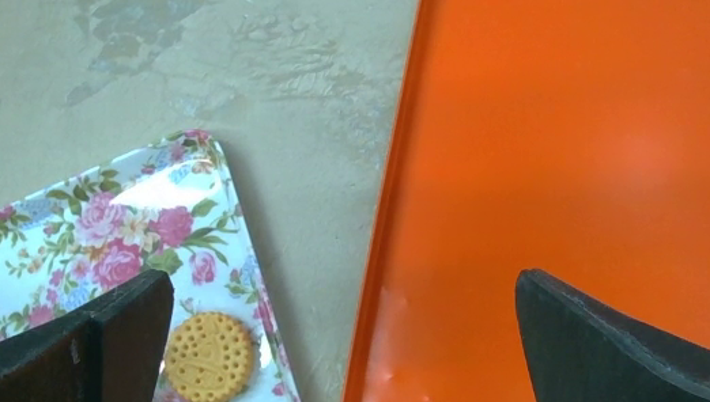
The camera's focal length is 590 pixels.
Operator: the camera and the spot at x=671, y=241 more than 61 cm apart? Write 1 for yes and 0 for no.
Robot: 0
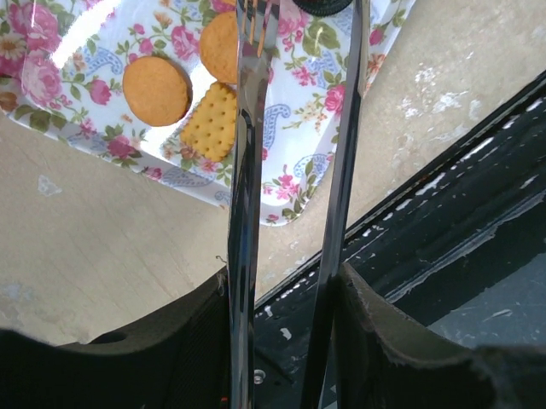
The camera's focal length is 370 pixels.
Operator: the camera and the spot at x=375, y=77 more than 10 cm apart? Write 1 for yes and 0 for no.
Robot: 1
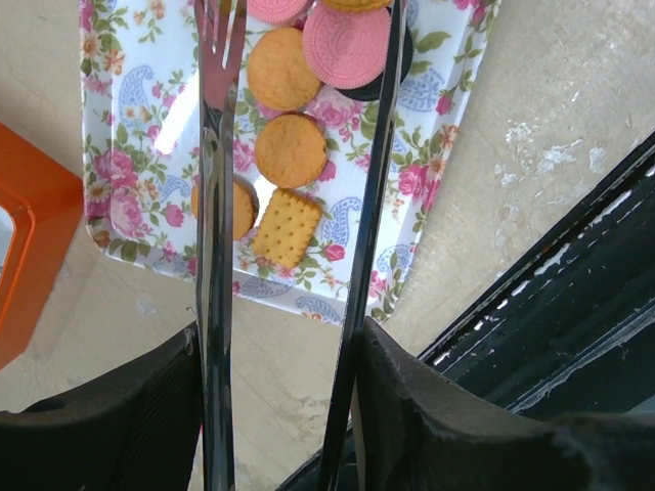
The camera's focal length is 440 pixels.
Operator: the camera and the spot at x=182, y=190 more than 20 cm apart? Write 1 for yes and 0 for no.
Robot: 1
